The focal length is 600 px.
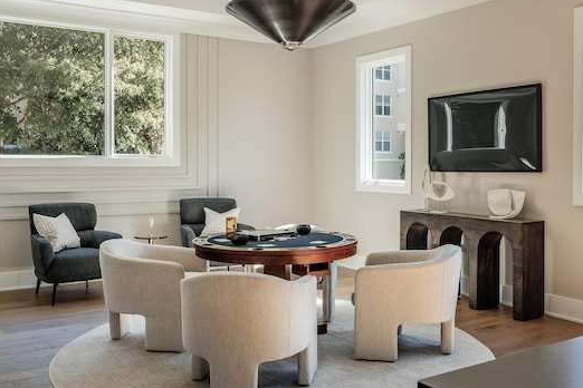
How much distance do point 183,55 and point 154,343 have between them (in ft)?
12.5

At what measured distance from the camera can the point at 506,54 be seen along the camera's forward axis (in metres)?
5.14

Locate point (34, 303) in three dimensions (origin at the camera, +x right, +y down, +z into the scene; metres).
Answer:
(-2.25, 0.96, 5.24)

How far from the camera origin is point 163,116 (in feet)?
21.9

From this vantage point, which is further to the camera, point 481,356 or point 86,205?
point 86,205

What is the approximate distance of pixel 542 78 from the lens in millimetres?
4850

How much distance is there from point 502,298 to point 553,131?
60.1 inches

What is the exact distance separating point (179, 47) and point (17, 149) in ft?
6.62

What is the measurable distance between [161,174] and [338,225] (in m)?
2.20

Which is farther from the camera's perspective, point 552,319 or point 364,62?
point 364,62

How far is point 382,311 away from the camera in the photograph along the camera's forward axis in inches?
142

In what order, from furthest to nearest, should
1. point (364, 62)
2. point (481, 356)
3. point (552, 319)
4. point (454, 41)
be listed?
point (364, 62), point (454, 41), point (552, 319), point (481, 356)

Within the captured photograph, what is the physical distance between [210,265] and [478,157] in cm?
303

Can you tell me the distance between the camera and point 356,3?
5983 millimetres

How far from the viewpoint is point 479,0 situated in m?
5.33

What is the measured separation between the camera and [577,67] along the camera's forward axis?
4.56m

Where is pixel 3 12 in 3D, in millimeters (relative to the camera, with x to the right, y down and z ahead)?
(-2750, -1736, 5723)

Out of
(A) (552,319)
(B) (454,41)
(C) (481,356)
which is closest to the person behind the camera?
(C) (481,356)

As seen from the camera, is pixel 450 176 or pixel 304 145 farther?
pixel 304 145

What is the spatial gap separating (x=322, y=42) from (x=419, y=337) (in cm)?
430

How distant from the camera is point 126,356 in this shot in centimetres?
375

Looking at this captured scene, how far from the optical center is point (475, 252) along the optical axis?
198 inches

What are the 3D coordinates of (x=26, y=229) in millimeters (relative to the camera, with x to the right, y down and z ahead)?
(-2602, 345, 5876)
